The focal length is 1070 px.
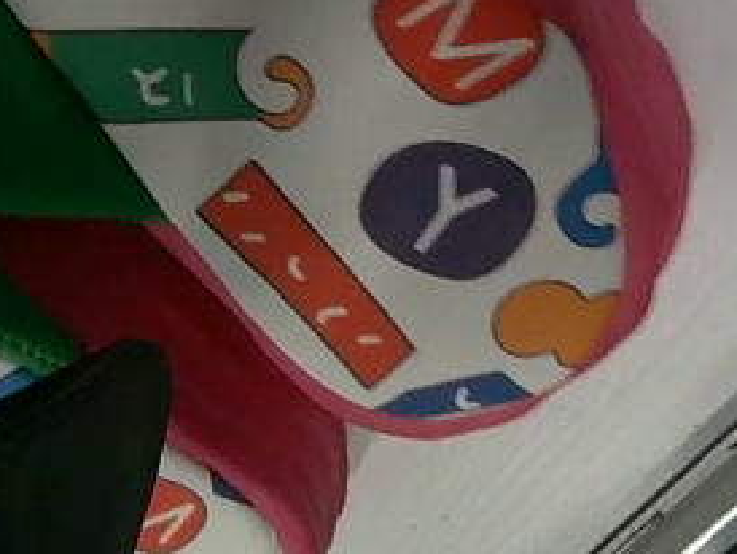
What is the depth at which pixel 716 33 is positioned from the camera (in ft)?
0.618

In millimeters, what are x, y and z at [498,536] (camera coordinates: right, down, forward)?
(33, 64, 263)

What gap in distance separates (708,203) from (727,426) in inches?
2.53

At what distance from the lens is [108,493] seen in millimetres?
133

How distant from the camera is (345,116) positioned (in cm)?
15.2

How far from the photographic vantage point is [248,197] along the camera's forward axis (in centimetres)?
15.9

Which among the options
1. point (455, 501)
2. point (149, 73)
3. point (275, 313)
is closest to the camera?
point (149, 73)

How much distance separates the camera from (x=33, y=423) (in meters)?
0.114

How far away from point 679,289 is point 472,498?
2.87 inches

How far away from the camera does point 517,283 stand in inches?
6.63

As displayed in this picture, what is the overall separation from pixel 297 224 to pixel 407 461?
10.0 cm

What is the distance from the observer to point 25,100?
5.73 inches

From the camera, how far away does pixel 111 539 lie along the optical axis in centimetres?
13.4

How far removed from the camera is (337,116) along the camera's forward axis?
0.499ft

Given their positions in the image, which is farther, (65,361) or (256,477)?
(256,477)

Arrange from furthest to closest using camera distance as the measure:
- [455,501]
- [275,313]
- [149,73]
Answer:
[455,501], [275,313], [149,73]

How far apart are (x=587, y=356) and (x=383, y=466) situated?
83 mm

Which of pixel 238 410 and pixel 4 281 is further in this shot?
pixel 238 410

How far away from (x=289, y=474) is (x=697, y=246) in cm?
9.4

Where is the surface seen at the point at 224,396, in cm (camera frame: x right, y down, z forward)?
(-2.3, 2.0, 18.4)

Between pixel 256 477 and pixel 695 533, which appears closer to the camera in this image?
pixel 256 477

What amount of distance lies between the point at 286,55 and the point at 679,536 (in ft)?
0.576

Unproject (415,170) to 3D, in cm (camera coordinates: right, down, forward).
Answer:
(0.7, -1.6, 15.7)
